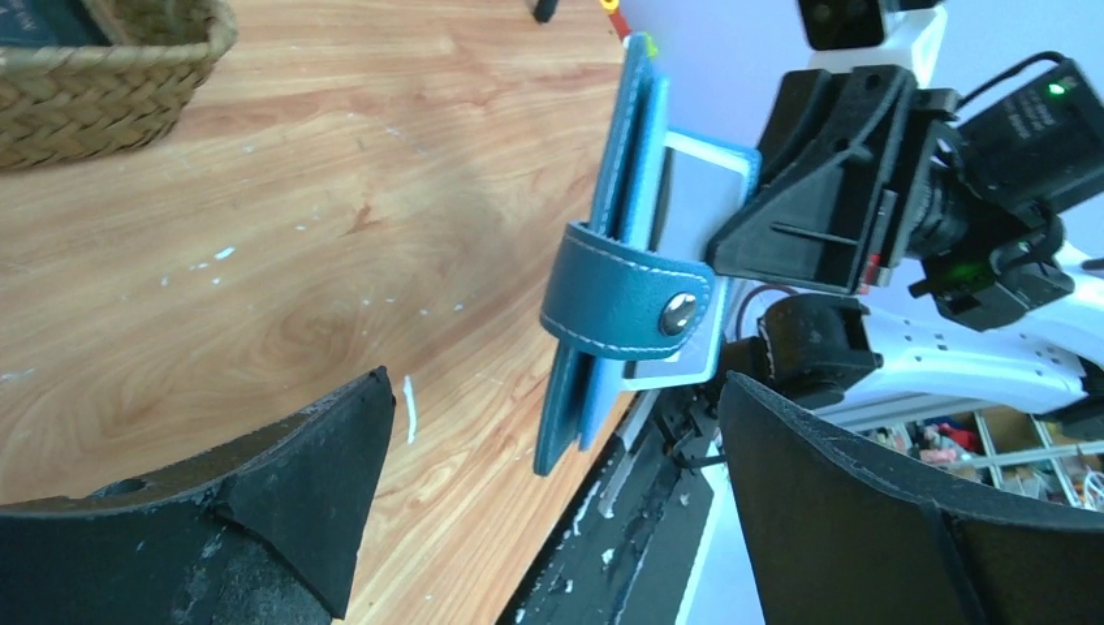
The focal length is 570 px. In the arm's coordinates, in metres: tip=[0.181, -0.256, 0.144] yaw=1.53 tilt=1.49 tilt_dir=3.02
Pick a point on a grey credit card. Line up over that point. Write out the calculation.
Grey credit card: at (711, 169)
Going straight down, the gripper lands at: (556, 383)
Offset right in the image ≈ 0.052 m
Offset up in the image ≈ 0.099 m
Image right, in the arm's axes = (cos(yaw), sin(yaw)) = (cos(1.53), sin(1.53)) = (0.041, 0.999)
Image up, in the arm's axes = (-sin(yaw), cos(yaw)) = (-0.999, 0.041)
Move = offset right × image right + offset up × image up = 0.052 × (0.041, 0.999) + 0.099 × (-0.999, 0.041) = (-0.097, 0.056) m
New position = tip + move = (0.181, -0.256) + (-0.097, 0.056) = (0.084, -0.200) m
Length of the move = √((-0.097)² + 0.056²) = 0.112 m
Lined up already (within 0.02 m)? 0.112 ≥ 0.02, so no
